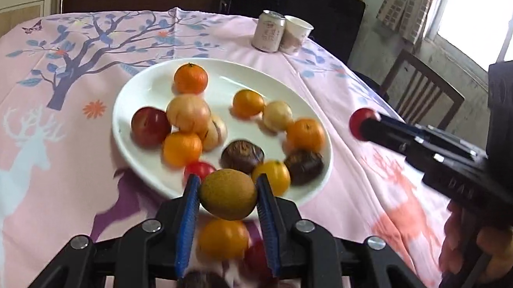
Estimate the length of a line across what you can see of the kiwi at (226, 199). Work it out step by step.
Real span ≈ 2.6 cm
Endpoints: (222, 218), (234, 169)
Span in the image = √((234 - 222)² + (218 - 169)²) = 50 px
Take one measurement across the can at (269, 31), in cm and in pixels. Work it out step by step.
Real span ≈ 6.1 cm
Endpoints: (256, 27), (282, 35)
Span in the image = √((282 - 256)² + (35 - 27)²) = 27 px
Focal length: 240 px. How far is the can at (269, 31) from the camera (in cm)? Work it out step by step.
Depth = focal length × real span / span in the image = 240 × 6.1 / 27 = 54.2 cm
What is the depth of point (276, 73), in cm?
45.9
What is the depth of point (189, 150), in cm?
21.4
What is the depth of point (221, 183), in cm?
11.3
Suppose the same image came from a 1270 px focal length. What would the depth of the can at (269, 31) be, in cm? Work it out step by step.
Depth = focal length × real span / span in the image = 1270 × 6.1 / 27 = 286.9 cm
